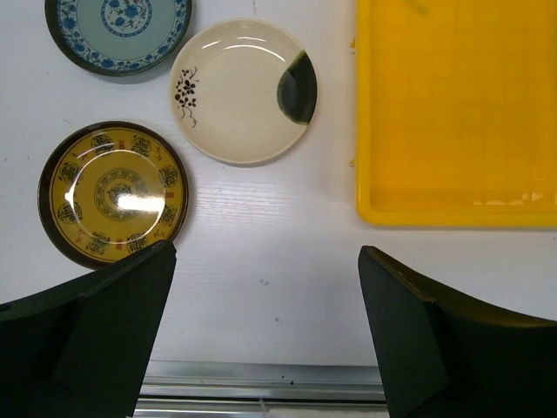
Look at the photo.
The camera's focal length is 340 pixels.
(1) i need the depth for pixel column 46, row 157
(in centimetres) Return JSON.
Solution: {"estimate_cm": 35.5}
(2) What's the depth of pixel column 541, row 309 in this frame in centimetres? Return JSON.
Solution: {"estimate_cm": 35.5}
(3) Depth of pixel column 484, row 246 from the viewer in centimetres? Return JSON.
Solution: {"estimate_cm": 35.7}
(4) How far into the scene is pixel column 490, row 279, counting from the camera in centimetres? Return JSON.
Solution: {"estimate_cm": 35.5}
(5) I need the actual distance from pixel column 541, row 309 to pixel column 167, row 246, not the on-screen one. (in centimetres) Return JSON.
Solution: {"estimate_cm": 39.5}
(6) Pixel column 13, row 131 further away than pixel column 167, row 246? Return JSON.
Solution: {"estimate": true}
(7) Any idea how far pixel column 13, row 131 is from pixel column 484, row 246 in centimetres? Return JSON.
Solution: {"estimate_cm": 51.0}
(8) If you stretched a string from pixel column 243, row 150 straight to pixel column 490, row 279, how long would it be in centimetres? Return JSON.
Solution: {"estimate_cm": 29.2}
